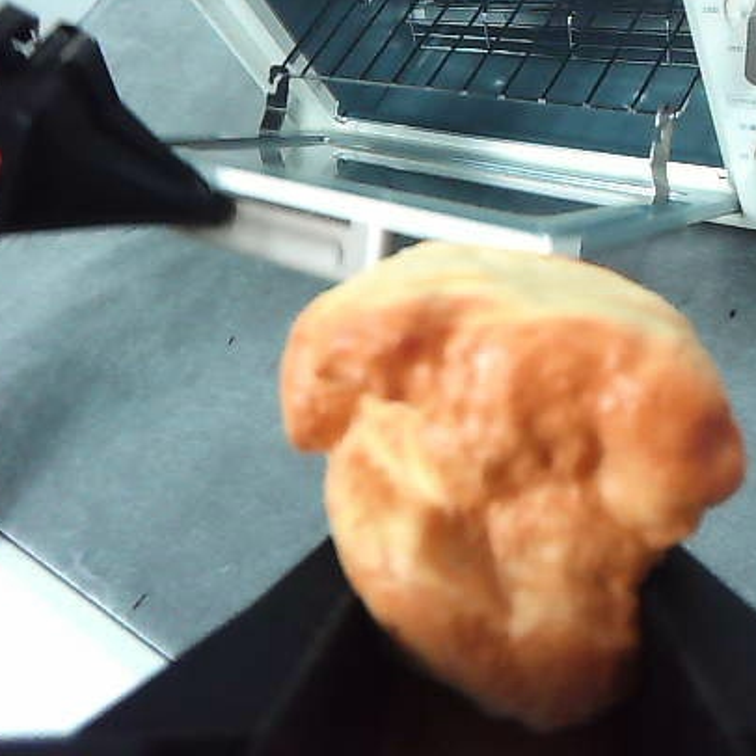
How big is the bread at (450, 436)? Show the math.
Physical size ≈ 4.3 cm
Edge pixels: (287, 349), (660, 550)
Size in the image = √((660 - 287)² + (550 - 349)²) = 424 px
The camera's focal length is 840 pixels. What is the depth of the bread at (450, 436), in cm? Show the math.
Depth = focal length × physical size / size in the image = 840 × 4.3 / 424 = 8.5 cm
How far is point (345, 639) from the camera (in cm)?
8.5
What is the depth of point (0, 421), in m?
0.560
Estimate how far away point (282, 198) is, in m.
0.326
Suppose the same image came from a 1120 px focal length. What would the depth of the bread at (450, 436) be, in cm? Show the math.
Depth = focal length × physical size / size in the image = 1120 × 4.3 / 424 = 11.4 cm
